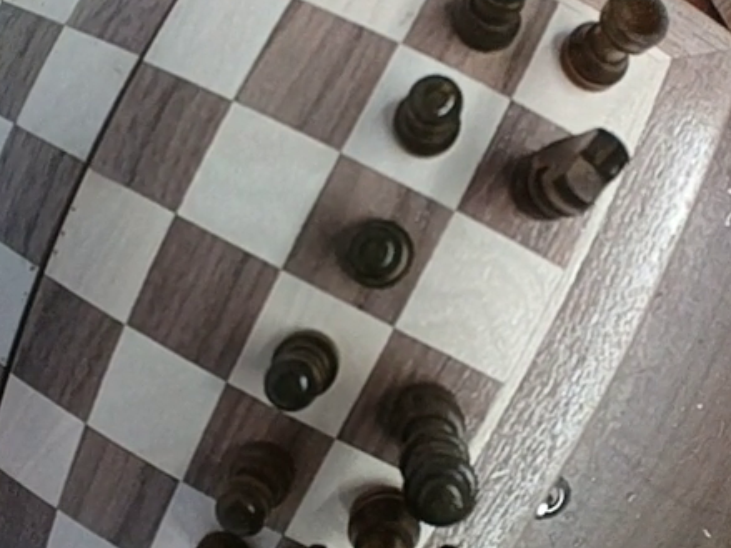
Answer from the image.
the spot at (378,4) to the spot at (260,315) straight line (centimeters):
8.1
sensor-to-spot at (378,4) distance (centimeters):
12.7
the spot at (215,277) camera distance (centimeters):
13.1
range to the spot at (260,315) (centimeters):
13.1
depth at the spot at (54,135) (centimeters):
13.1
